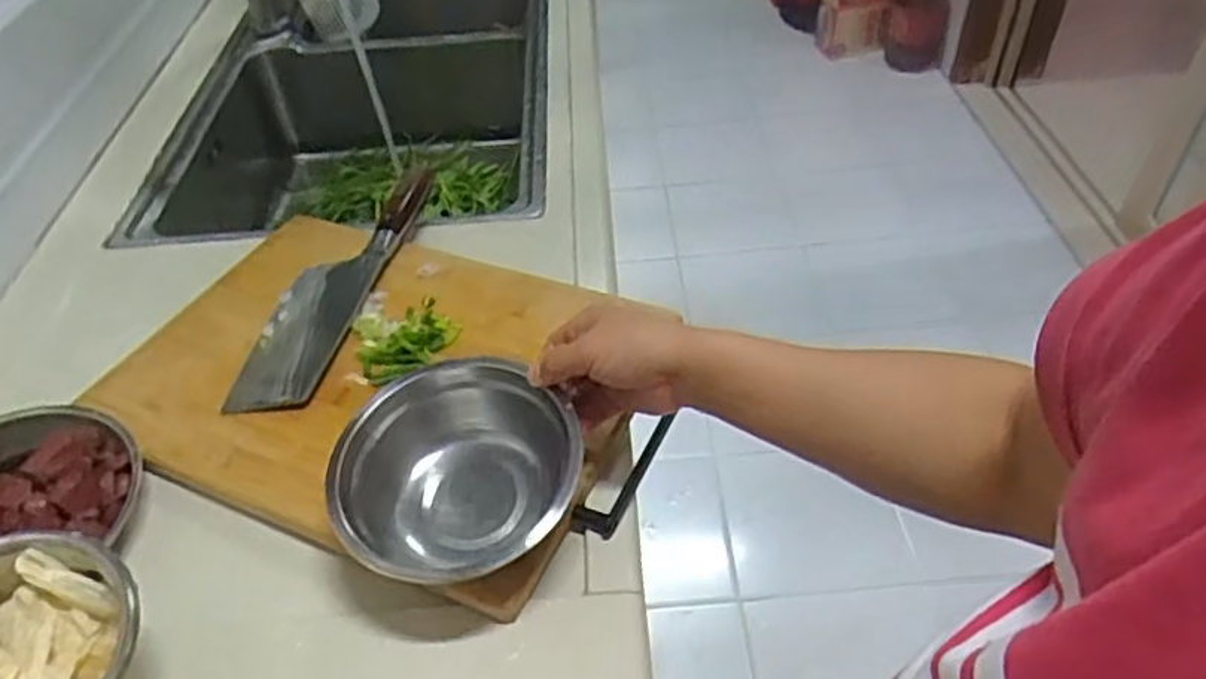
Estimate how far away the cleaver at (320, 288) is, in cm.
73.7
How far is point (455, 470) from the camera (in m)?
0.486
